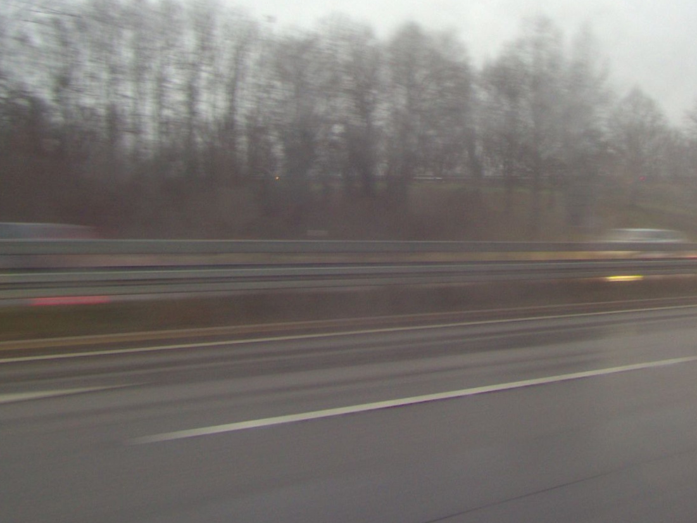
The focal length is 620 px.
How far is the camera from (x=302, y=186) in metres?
49.1

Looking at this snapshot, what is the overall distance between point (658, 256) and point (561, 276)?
3268mm

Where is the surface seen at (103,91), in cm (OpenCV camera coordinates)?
(-2101, -1403, 5399)

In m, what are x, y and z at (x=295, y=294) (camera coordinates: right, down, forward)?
(-0.90, 0.53, 10.80)

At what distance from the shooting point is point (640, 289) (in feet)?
43.5

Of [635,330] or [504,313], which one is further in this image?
[504,313]

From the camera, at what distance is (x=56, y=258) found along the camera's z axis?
8.91 m

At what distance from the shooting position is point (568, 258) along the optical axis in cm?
1369

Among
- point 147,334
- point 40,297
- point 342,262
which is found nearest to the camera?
point 147,334

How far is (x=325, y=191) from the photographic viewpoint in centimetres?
4761

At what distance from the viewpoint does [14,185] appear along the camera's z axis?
2804 cm

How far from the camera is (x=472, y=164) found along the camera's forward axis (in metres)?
61.9

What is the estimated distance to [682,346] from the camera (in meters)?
7.26

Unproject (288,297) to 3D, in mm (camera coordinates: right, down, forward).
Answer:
(-954, 550, 10119)

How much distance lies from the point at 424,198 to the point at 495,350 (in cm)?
3138

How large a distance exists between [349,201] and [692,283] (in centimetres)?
2462

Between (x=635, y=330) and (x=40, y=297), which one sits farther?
(x=40, y=297)

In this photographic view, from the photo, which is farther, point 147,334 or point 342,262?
point 342,262

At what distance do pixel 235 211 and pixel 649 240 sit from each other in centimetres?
2409

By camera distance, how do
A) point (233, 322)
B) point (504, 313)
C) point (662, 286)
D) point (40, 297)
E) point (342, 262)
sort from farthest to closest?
point (662, 286)
point (504, 313)
point (342, 262)
point (40, 297)
point (233, 322)

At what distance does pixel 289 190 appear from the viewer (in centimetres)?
4853

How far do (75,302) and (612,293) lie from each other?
9.95 metres

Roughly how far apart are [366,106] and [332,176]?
6.76 metres
